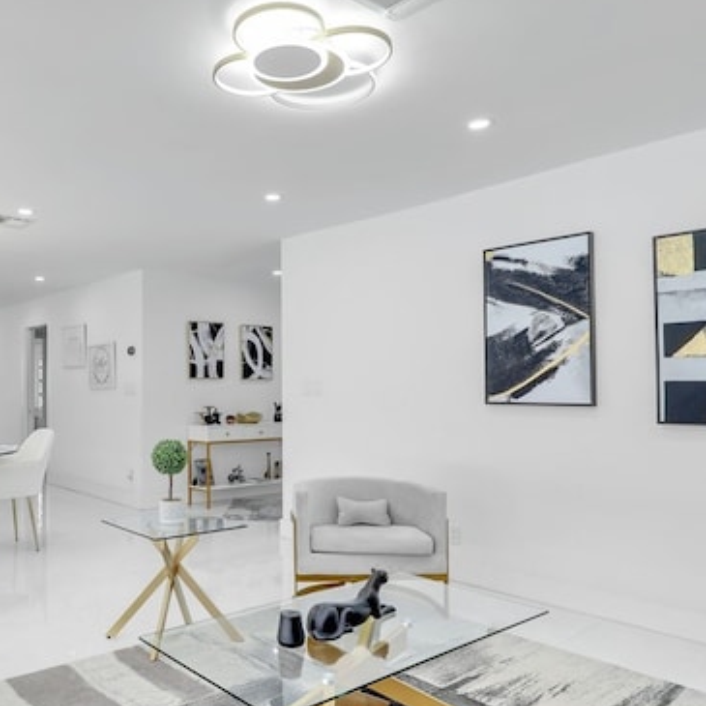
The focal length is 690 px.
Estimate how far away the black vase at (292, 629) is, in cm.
231.1
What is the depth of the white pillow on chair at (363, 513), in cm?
418.4
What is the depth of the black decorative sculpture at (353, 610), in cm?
233.8
